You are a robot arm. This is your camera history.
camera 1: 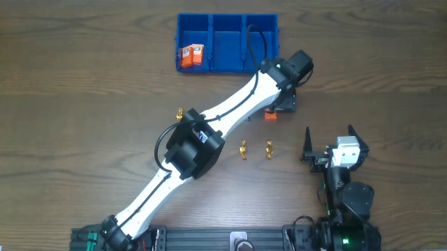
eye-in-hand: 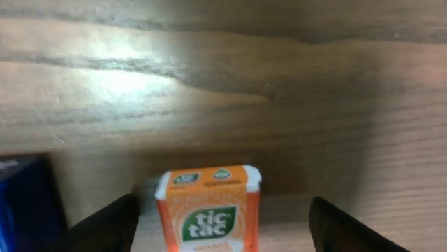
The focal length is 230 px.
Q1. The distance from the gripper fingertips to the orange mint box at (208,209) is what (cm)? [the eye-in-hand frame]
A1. 2.1 cm

